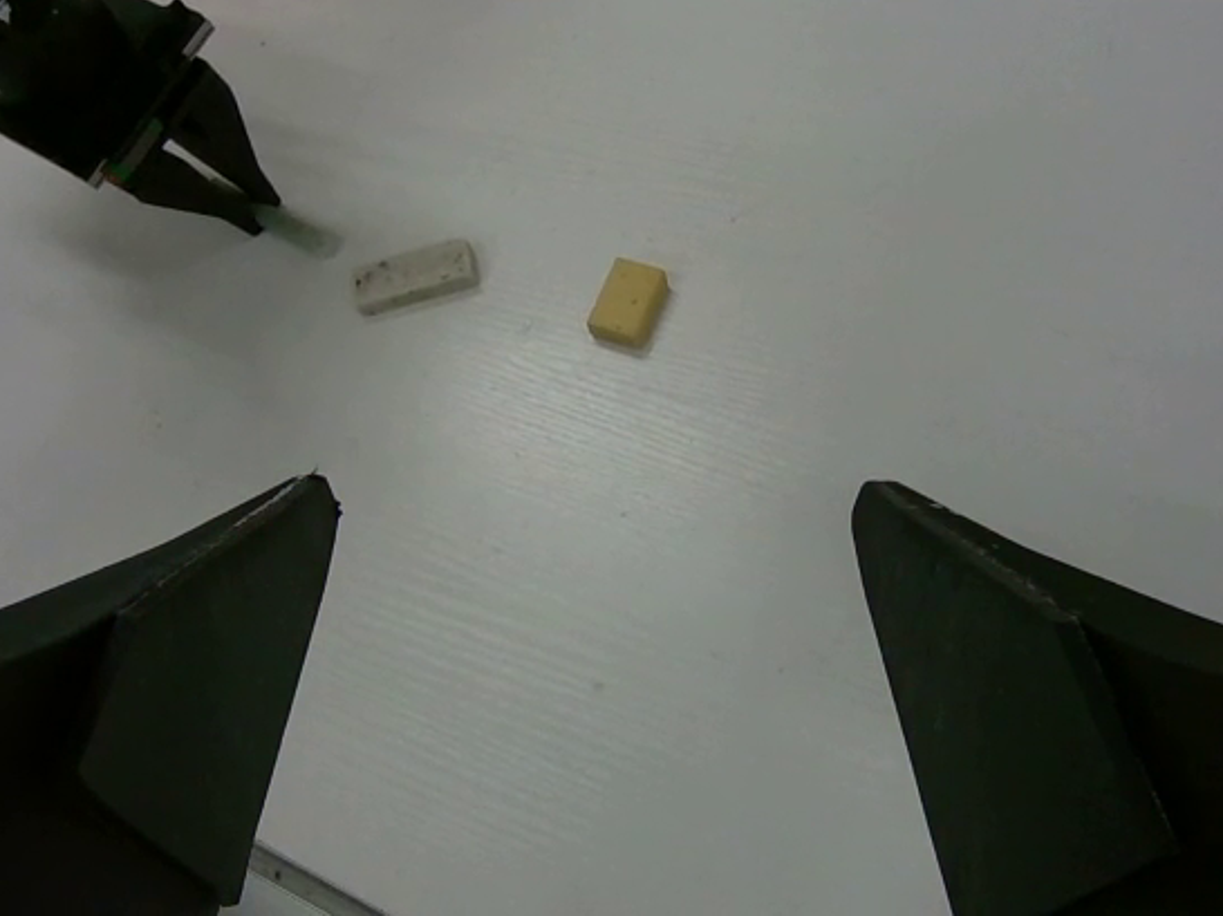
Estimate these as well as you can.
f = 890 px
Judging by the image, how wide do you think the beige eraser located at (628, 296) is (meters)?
Around 0.025 meters.
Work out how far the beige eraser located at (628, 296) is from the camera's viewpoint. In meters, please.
Around 0.351 meters.
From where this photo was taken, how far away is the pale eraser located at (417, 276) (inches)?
Around 14.8 inches.
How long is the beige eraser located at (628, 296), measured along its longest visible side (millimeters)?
Around 35 millimeters.
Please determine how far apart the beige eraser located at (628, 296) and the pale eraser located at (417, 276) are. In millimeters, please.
Around 93 millimeters.
